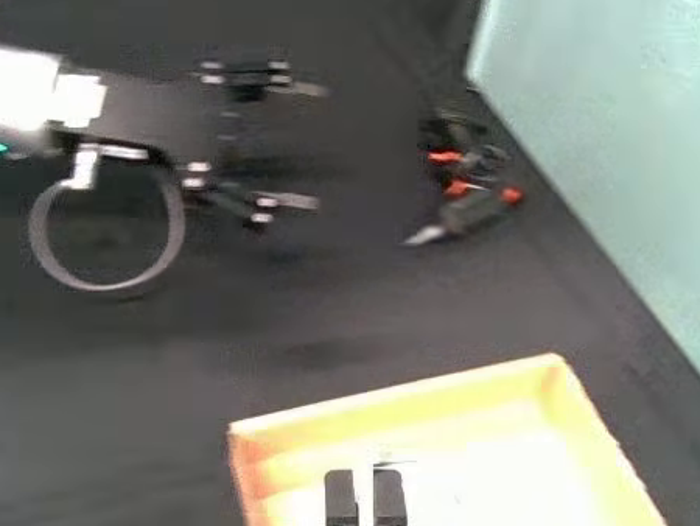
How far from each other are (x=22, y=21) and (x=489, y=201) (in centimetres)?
47.5

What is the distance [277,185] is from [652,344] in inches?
11.78

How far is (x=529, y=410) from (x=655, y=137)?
0.53 meters

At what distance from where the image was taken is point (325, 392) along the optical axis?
37.3cm

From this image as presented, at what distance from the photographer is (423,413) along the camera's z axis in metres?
0.36

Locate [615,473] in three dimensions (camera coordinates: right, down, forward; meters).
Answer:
(0.145, 0.115, 0.340)

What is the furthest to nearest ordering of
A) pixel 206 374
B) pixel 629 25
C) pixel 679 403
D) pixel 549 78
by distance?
pixel 549 78 > pixel 629 25 > pixel 679 403 > pixel 206 374

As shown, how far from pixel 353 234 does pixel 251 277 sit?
0.09 m

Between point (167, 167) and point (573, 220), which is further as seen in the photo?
point (573, 220)

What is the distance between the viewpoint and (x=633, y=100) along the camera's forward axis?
2.619 feet

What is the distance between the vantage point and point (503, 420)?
38.2cm

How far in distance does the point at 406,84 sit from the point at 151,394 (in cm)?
40.1

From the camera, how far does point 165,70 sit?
561mm

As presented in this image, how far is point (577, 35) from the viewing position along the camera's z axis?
873 millimetres

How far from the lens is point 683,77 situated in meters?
0.73

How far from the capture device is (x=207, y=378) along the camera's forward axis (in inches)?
14.30

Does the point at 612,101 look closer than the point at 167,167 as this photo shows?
No

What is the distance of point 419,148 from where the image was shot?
0.55 meters

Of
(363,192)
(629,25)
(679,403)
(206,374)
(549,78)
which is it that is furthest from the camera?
(549,78)

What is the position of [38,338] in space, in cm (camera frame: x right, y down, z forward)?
(-18.9, 4.6, 35.9)

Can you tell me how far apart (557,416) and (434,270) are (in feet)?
0.44

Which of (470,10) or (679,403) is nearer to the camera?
(679,403)

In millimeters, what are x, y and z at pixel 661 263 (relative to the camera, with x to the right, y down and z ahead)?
(393, 1, 792)
